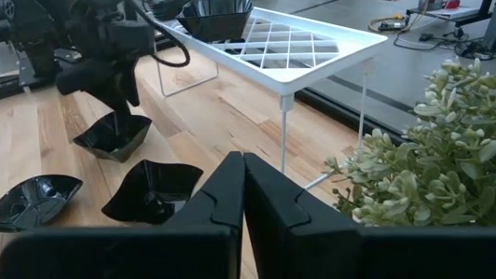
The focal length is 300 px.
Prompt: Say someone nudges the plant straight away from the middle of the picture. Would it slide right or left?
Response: right

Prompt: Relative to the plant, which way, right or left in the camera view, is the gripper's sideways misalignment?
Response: left

